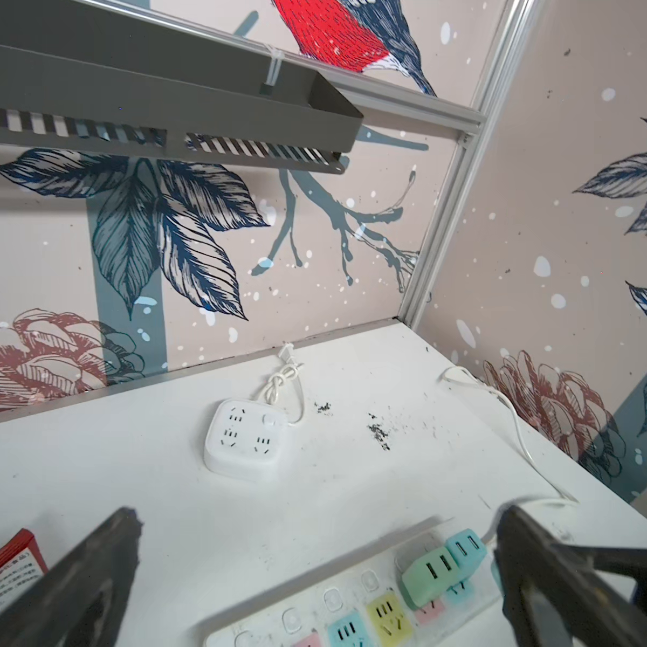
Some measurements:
quick one: does the teal plug at <467, 549> move right or left to get to the power strip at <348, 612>? Format: JSON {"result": "left"}
The camera is staying still. Which way should the green plug at <434, 571> move so it's centred from side to side in the photo? Format: JSON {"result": "left"}
